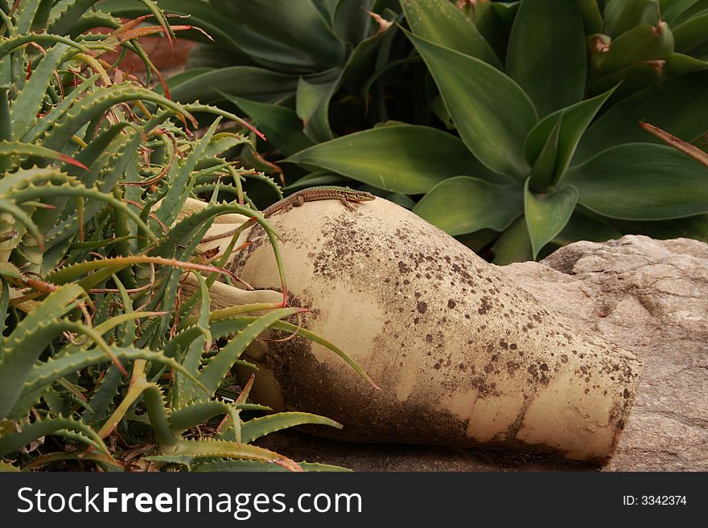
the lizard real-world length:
0.18 metres
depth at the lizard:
1.32 metres
